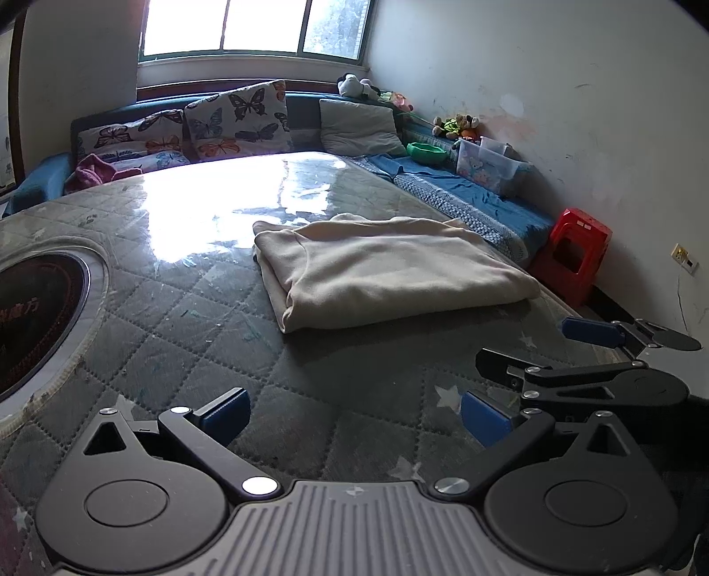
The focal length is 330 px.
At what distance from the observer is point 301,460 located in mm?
168

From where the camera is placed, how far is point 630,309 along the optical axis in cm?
141.7

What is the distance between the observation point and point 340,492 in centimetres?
6.0

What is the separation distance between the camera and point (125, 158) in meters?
1.202

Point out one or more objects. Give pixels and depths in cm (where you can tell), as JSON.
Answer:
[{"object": "round dark inset", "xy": [39, 310]}, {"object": "quilted grey table cover", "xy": [187, 327], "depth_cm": 22.5}, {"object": "cream garment", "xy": [386, 270], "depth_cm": 28.7}]

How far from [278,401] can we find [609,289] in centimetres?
204.2

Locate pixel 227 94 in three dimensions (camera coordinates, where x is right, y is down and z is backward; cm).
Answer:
(-71.9, -120.6, -143.0)

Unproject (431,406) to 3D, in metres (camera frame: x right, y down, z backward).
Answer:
(0.051, 0.065, -0.214)

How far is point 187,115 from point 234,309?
174.3 cm

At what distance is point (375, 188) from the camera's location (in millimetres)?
531

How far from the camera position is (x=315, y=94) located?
186.6 cm

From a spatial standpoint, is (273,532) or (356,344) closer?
(273,532)

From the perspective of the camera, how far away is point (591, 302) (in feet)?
5.244

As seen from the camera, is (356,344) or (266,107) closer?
(356,344)

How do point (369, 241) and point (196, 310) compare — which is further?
point (369, 241)

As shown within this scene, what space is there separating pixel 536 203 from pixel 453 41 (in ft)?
4.529

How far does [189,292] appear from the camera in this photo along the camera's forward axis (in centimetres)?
25.3

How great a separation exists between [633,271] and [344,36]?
300.5 cm
